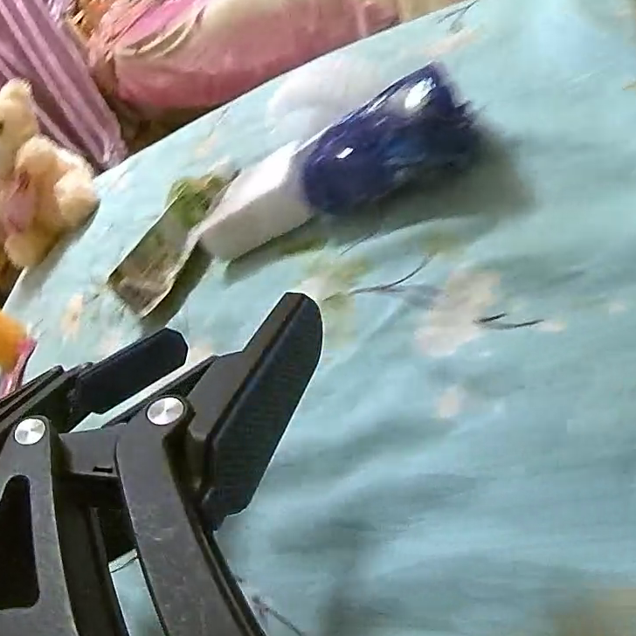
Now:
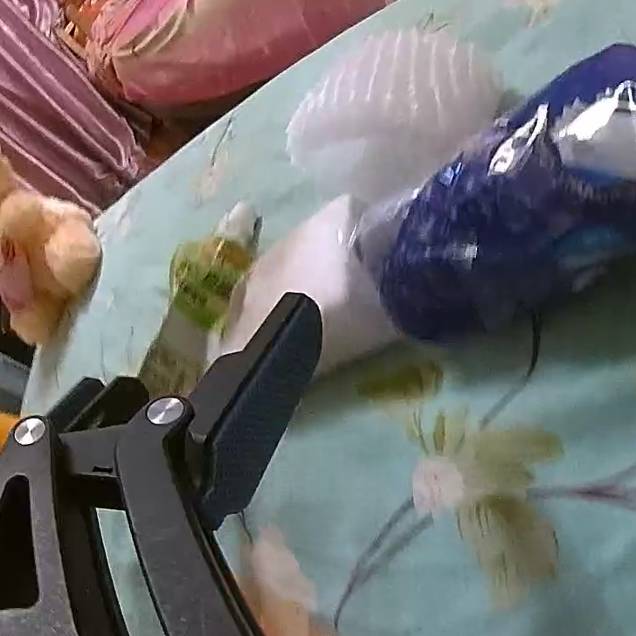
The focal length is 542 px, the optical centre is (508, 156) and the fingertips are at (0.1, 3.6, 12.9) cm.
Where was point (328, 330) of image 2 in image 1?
[269, 208]
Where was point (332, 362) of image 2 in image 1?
[270, 236]
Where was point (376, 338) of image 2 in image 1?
[296, 220]
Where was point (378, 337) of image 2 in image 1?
[297, 219]
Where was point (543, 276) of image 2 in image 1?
[377, 176]
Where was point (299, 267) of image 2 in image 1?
[258, 179]
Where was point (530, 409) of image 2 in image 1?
[362, 249]
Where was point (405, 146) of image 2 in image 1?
[333, 117]
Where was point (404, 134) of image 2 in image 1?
[333, 110]
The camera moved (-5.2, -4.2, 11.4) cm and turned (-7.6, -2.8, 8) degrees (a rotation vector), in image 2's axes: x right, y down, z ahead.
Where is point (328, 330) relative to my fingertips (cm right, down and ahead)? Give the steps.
Same point in image 1: (269, 208)
Lens distortion: significant, but it mostly cancels in the depth
Without the rotation = (269, 208) rotated by (7.6, 2.8, -8) degrees = (306, 166)
Shift in y = 166 - 330 = -164 px
Pixels from centre = 166 - 156 = 10 px
Depth = (focal length · move down - pixels from centre · move ahead) / shift = (542 · (-4.2) - 10 · 11.4) / (-164) = (-2276.4 - 114) / (-164) = -2390.4 / (-164) = 14.6 cm
Right of the camera ≈ -5.3 cm
Down from the camera ≈ 5.1 cm
From the fingertips = (right, down, depth) - fingertips = (-5.3, 5.1, 14.6) - (0.1, 3.6, 12.9) = (-5.4, 1.5, 1.7) cm
Between the fingers? no
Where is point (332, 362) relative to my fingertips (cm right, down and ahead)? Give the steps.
Same point in image 1: (270, 236)
Lens distortion: significant, but it mostly cancels in the depth
Without the rotation = (270, 236) rotated by (7.6, 2.8, -8) degrees = (312, 192)
Shift in y = 192 - 362 = -170 px
Pixels from centre = 192 - 156 = 36 px
Depth = (focal length · move down - pixels from centre · move ahead) / shift = (542 · (-4.2) - 36 · 11.4) / (-170) = (-2276.4 - 410.4) / (-170) = -2686.8 / (-170) = 15.8 cm
Right of the camera ≈ -5.6 cm
Down from the camera ≈ 6.6 cm
From the fingertips = (right, down, depth) - fingertips = (-5.6, 6.6, 15.8) - (0.1, 3.6, 12.9) = (-5.7, 3.0, 2.9) cm
Between the fingers? no
